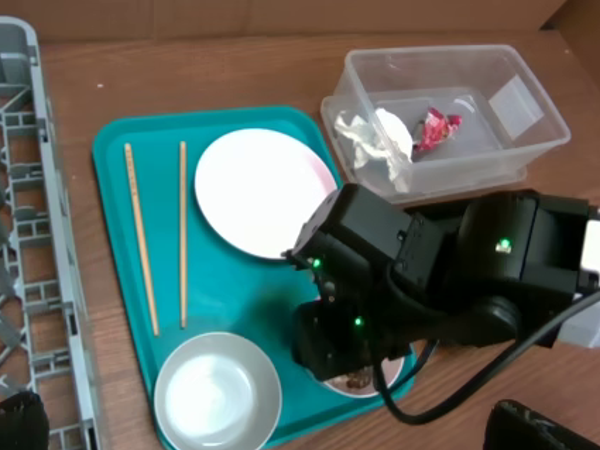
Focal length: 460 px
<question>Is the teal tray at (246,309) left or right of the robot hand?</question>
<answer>left</answer>
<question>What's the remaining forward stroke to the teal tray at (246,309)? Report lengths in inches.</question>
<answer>~14.5in</answer>
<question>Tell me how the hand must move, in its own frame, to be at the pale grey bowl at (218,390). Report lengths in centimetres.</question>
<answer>left by 5.1cm / down by 25.8cm / forward by 28.9cm</answer>
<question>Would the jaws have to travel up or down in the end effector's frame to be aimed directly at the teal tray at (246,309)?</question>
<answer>down</answer>
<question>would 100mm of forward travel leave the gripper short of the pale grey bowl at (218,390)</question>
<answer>yes</answer>
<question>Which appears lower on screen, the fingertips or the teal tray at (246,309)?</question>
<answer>the fingertips</answer>
